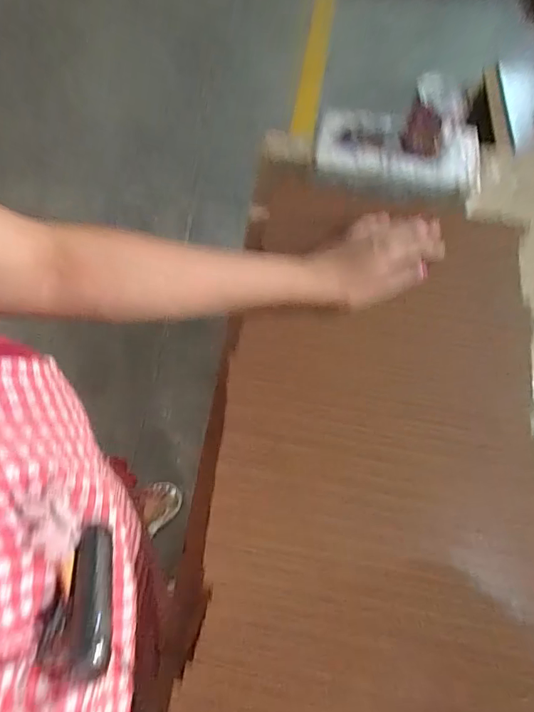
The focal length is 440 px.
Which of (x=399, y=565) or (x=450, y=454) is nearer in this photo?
(x=399, y=565)

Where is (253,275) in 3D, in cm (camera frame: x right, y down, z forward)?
(-1.3, -7.5, 41.0)

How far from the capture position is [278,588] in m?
0.347

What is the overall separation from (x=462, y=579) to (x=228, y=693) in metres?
0.200

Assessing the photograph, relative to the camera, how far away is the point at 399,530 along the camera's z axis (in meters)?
0.368

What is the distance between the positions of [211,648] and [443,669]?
0.568 feet

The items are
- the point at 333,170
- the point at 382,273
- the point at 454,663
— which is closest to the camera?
the point at 454,663

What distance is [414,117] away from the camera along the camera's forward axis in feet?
1.911

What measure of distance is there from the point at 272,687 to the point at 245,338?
29.4 cm

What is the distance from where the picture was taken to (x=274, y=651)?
0.330 meters

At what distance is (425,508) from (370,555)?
64 mm

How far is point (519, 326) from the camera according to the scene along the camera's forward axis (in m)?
0.480

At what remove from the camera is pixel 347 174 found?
0.631 m

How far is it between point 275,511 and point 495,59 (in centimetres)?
274.5

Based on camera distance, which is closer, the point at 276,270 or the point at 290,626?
the point at 290,626

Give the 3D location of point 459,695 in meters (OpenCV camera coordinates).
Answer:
(0.140, 0.247, 0.320)

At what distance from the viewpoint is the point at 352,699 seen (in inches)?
12.48

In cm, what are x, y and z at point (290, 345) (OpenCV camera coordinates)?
(2.3, -1.0, 44.3)

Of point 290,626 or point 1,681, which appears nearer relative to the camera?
point 1,681

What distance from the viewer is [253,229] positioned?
73.5 cm

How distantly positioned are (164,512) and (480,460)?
1.071 m

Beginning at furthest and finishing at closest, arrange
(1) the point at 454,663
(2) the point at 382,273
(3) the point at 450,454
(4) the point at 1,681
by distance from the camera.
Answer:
(2) the point at 382,273 > (3) the point at 450,454 > (1) the point at 454,663 > (4) the point at 1,681

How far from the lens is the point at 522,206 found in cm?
69.5
